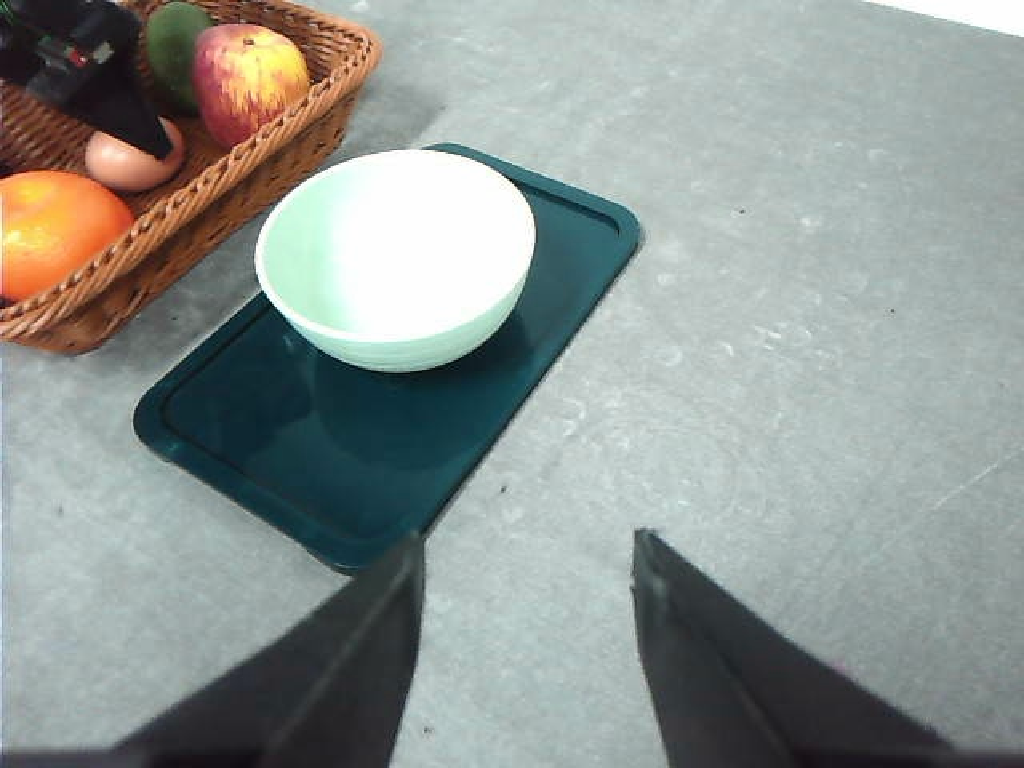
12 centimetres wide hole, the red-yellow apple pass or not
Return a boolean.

True

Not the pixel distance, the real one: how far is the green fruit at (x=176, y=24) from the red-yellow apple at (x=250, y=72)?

A straight line from the green fruit at (x=176, y=24) to the red-yellow apple at (x=250, y=72) would be 9.9 centimetres long.

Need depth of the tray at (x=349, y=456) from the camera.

The depth of the tray at (x=349, y=456) is 34.7 centimetres.

